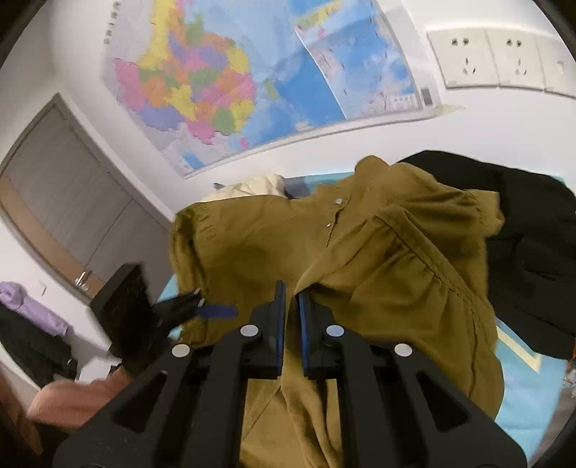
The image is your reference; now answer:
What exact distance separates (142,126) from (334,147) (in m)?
0.816

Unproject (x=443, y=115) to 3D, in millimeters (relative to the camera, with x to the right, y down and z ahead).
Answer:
(226, -173, 237)

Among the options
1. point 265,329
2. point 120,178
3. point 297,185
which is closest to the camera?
point 265,329

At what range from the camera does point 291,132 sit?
0.427m

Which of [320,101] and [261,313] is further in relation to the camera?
[320,101]

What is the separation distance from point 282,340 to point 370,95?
348 millimetres

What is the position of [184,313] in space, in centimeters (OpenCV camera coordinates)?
(-14.4, 11.0, 26.6)

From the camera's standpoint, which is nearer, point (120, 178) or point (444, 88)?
point (444, 88)

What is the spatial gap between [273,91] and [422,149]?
11.35 inches

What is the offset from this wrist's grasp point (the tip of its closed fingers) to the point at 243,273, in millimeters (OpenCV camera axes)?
(-87, 39, 281)

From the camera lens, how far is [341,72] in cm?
27.0

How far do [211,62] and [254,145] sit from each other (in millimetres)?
236

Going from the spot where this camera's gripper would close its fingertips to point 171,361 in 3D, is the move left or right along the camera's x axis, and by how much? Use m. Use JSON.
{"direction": "left", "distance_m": 0.041}

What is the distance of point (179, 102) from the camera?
1.651ft

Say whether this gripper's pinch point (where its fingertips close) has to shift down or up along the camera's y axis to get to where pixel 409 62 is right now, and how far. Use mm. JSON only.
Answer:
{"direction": "up", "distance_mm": 268}

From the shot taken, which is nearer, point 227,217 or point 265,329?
point 265,329

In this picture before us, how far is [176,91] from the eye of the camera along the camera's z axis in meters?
0.471

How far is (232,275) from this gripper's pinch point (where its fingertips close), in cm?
31.8

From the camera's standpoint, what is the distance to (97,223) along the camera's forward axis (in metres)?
1.145

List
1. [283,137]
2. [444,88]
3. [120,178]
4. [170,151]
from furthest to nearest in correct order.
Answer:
1. [120,178]
2. [170,151]
3. [283,137]
4. [444,88]

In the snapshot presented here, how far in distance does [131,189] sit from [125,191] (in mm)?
49

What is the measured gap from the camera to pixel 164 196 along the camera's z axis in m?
1.338

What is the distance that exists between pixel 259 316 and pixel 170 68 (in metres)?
0.631

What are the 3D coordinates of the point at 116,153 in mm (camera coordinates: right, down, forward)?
(-1253, -575, 1175)

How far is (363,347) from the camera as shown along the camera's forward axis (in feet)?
0.219

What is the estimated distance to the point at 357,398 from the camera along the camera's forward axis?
0.046 meters

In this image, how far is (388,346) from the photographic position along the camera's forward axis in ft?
0.222
